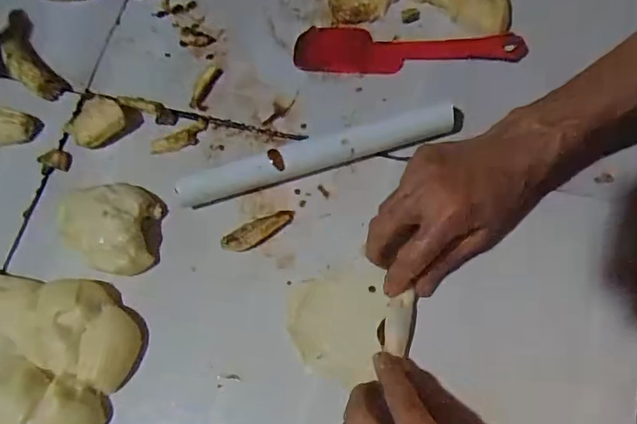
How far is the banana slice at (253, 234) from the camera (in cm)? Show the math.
Endpoints: (223, 248), (293, 211)
True size ≈ 6.4 cm
Size in the image = sqrt((293 - 223)^2 + (248 - 211)^2) = 79 px
Focal length ≈ 480 px
Distance = focal length * true size / size in the image = 480 * 6.4 / 79 = 38.9 cm
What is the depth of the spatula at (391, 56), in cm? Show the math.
Endpoints: (294, 47), (523, 59)
True size ≈ 20.6 cm
Size in the image = sqrt((523 - 294)^2 + (59 - 47)^2) = 229 px
Distance = focal length * true size / size in the image = 480 * 20.6 / 229 = 43.2 cm
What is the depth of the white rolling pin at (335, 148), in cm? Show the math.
Endpoints: (176, 195), (461, 113)
True size ≈ 24.3 cm
Size in the image = sqrt((461 - 176)^2 + (195 - 113)^2) = 297 px
Distance = focal length * true size / size in the image = 480 * 24.3 / 297 = 39.3 cm
